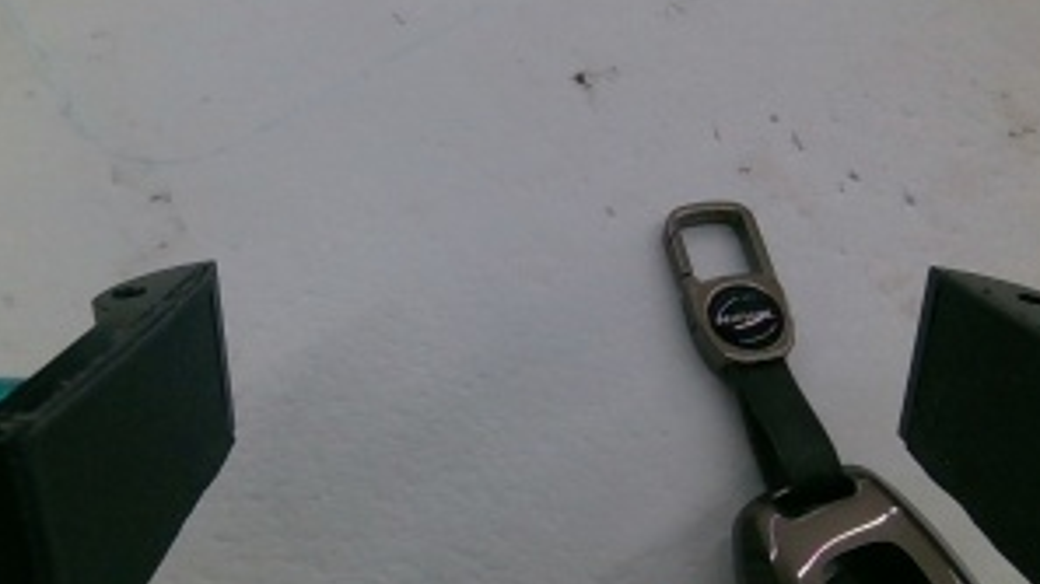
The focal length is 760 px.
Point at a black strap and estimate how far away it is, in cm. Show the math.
Location: (786, 435)
Edge pixels: (760, 366), (815, 502)
Size in the image = √((815 - 760)² + (502 - 366)²) = 147 px
Physical size ≈ 2.9 cm
Distance from the camera = focal length × physical size / size in the image = 760 × 2.9 / 147 = 15.0 cm
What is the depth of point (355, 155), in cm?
19.6
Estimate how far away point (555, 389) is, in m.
0.162
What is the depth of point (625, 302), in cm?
17.3
